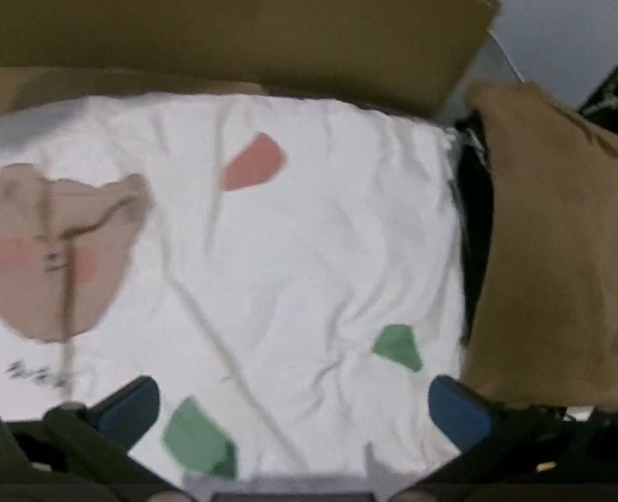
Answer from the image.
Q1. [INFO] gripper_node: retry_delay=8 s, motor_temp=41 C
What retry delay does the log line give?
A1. 8 s

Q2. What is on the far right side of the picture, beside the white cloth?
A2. A piece of brown fabric

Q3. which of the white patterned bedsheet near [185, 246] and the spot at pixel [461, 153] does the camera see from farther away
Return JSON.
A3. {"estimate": "spot at pixel [461, 153]"}

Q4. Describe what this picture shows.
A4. Two dark gripper fingers with blue pads reach over a wrinkled white cloth printed with a bear face and red and green shapes, with brown items around its edges.

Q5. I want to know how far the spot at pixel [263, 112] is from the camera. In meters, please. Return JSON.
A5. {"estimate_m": 0.431}

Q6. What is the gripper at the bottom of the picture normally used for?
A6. It is used to grasp and hold objects.

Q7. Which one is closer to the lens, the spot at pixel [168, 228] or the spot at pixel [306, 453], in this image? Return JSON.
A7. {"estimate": "spot at pixel [306, 453]"}

